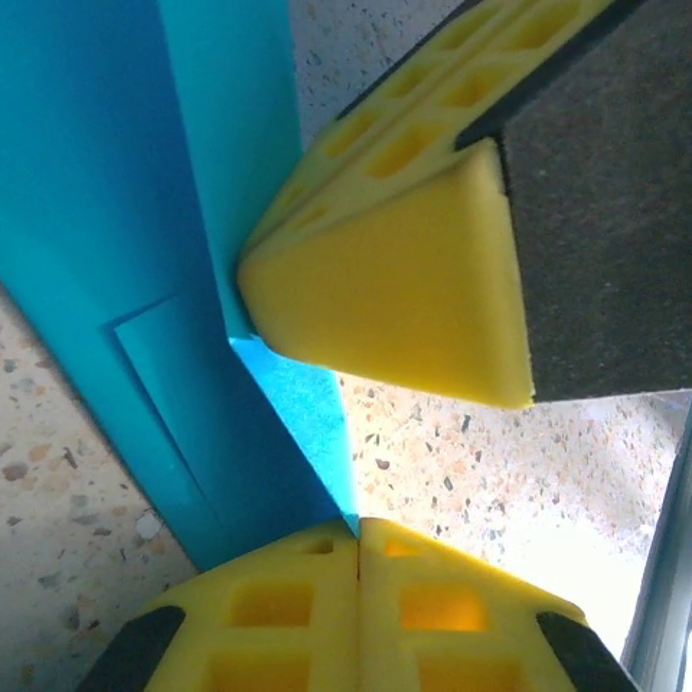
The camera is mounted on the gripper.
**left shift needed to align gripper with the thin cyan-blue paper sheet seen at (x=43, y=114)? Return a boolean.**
True

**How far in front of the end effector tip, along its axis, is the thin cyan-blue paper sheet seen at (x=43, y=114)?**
1.9 centimeters along the approach axis.

